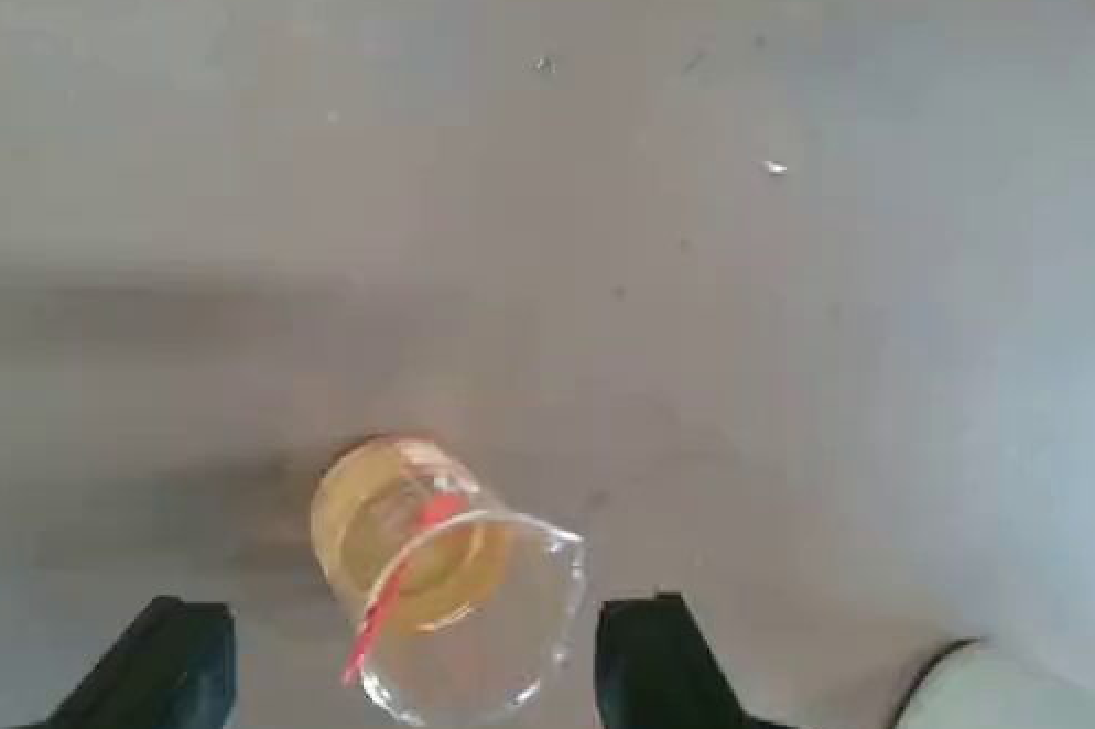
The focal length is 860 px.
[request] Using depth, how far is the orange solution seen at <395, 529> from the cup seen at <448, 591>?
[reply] 2.3in
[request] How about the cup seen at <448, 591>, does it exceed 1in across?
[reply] yes
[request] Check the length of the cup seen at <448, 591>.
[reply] 4.3in
